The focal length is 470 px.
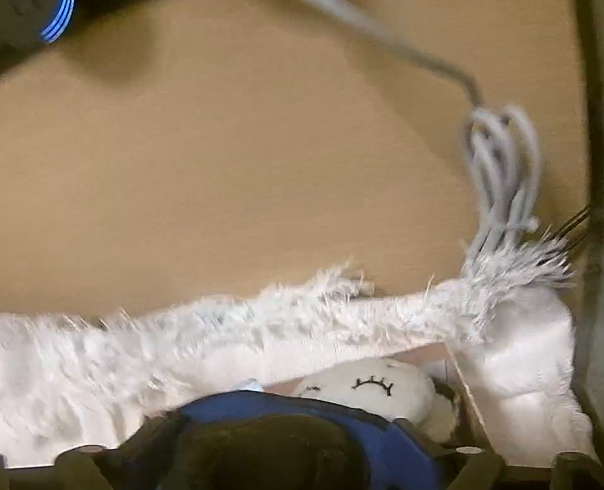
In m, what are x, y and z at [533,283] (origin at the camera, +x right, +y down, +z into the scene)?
(0.151, 0.021, 0.287)

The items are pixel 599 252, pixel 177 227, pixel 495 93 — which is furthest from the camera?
pixel 177 227

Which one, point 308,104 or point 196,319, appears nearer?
point 308,104

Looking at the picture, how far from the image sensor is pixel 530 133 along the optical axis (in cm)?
23.4

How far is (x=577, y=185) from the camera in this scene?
0.286m

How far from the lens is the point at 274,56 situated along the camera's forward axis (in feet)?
0.903

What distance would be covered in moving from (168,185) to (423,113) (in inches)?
6.72

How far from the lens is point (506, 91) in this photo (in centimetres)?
27.4

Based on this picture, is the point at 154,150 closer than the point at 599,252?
No

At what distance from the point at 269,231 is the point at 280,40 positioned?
128 millimetres

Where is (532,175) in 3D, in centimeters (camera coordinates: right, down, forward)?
(12.8, -4.3, 24.4)

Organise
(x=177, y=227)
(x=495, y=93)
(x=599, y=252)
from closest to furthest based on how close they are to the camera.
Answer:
1. (x=599, y=252)
2. (x=495, y=93)
3. (x=177, y=227)

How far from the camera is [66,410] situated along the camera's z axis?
0.318 metres

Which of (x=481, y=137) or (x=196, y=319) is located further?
(x=196, y=319)

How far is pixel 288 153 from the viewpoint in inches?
11.87

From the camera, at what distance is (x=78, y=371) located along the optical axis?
32.3 centimetres

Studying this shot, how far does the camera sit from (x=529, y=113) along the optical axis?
27.7 centimetres

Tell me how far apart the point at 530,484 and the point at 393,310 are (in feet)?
0.766

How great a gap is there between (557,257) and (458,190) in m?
0.079

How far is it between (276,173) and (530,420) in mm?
227

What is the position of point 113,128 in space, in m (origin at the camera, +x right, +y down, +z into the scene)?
(-0.123, -0.081, 0.295)

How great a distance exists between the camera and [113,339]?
325 mm

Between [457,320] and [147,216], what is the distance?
0.219m
